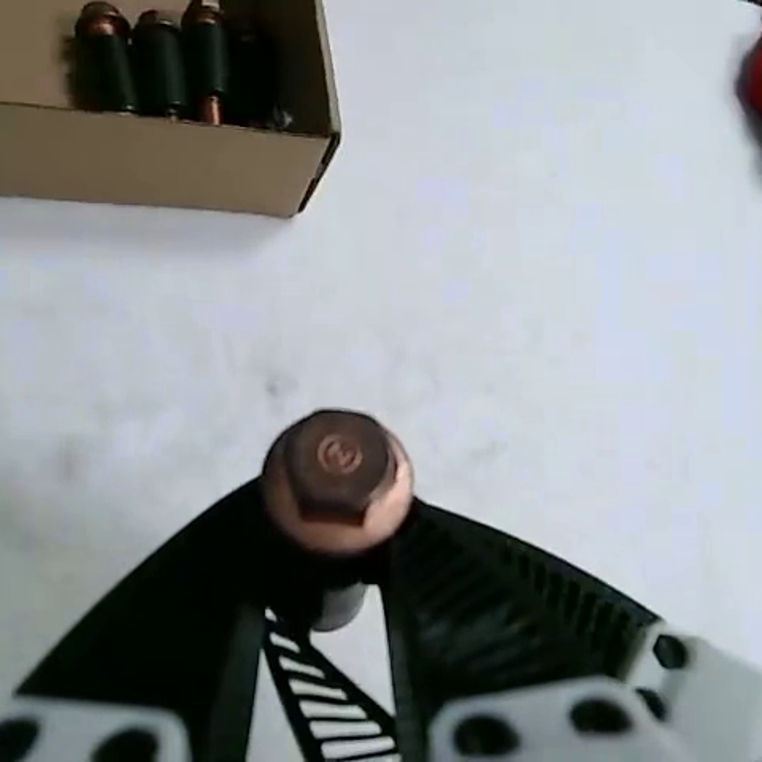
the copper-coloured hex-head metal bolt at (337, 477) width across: 2 centimetres.
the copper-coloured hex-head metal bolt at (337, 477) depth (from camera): 11 centimetres.
